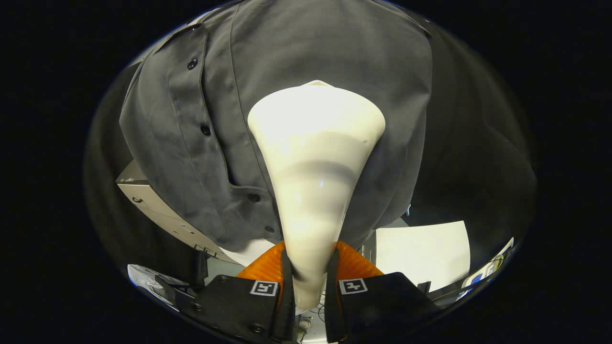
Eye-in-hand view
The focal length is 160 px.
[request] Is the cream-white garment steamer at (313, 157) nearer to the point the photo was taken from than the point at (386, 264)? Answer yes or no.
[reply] yes
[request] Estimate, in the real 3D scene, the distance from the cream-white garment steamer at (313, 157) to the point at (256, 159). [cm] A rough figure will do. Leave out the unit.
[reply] 8
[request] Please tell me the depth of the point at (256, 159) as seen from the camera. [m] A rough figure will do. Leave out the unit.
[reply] 0.16
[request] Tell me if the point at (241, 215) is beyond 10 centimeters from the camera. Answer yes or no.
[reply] yes
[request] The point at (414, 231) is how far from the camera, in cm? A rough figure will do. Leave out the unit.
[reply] 47
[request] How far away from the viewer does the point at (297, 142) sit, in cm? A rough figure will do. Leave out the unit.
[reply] 10
